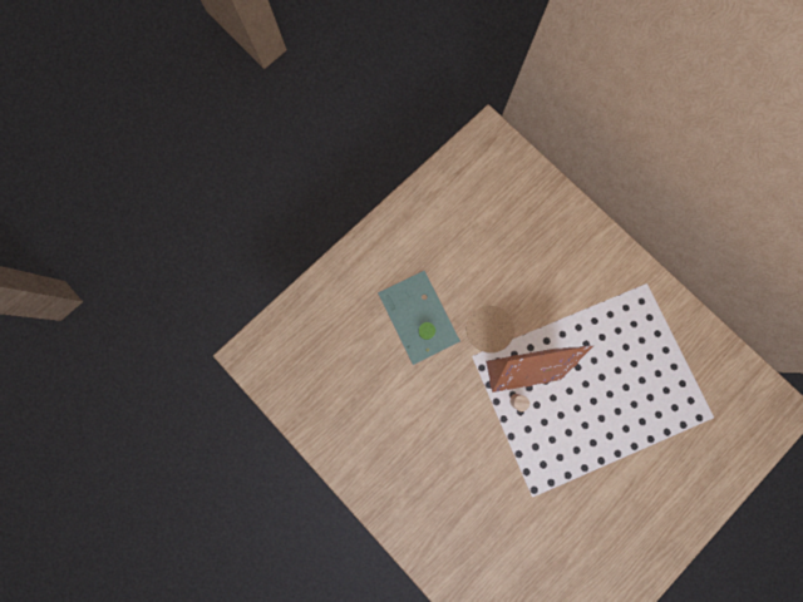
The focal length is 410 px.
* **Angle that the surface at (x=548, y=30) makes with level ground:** 90 degrees
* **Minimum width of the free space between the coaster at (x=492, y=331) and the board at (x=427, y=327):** 2 centimetres
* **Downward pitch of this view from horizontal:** 82 degrees
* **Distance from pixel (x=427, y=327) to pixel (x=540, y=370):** 23 centimetres
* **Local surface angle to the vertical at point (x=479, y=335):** 90 degrees
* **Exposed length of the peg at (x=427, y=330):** 3 centimetres
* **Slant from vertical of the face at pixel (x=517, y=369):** 20 degrees
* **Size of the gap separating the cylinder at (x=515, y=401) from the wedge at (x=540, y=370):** 1 centimetre
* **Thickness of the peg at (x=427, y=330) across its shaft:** 4 centimetres
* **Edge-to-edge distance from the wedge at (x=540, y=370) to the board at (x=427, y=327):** 7 centimetres
